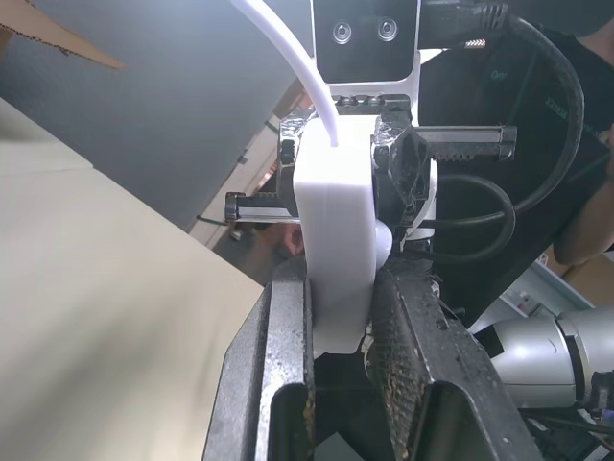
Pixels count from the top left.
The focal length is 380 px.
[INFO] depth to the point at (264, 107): 82.1 cm
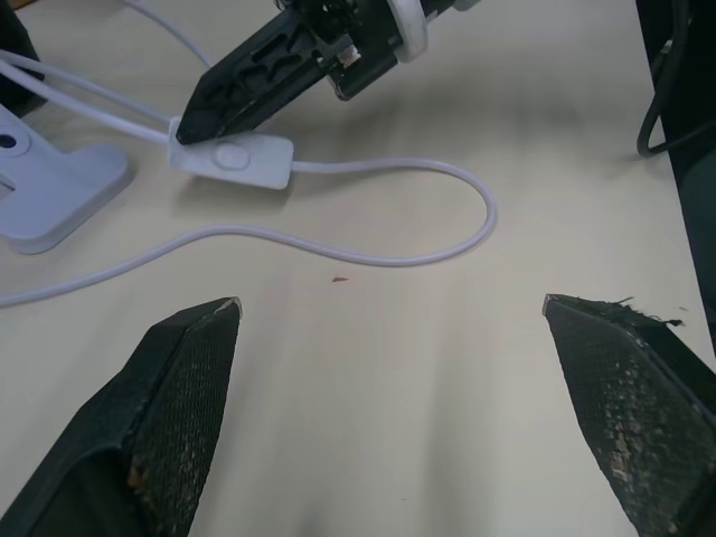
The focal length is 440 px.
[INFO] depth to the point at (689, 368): 6.5 cm
